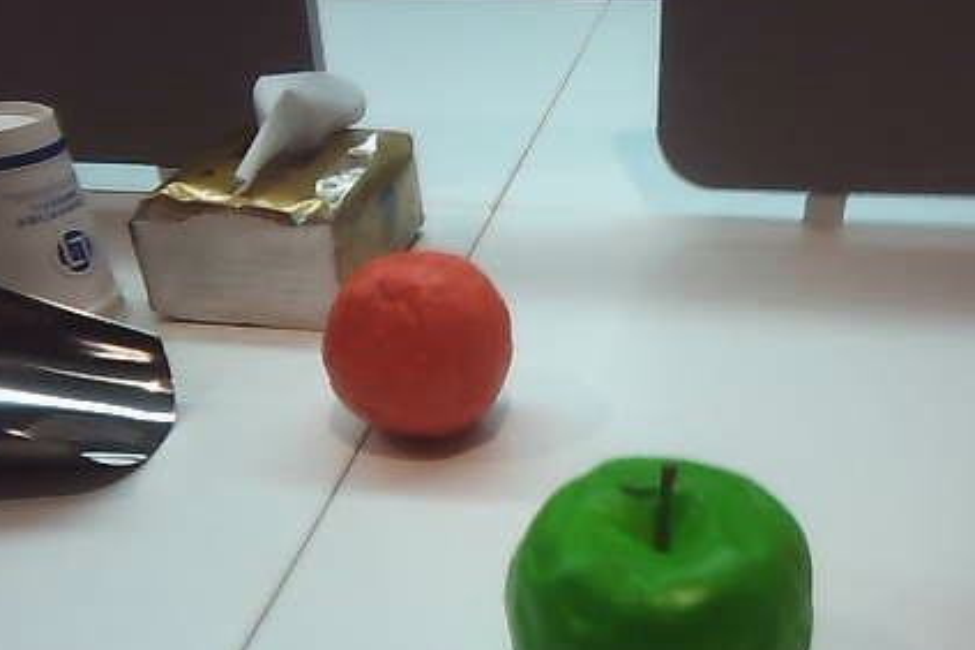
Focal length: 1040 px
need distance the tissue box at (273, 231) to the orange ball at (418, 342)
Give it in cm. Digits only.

14.5

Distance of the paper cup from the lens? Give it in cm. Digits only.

46.2

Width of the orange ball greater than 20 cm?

no

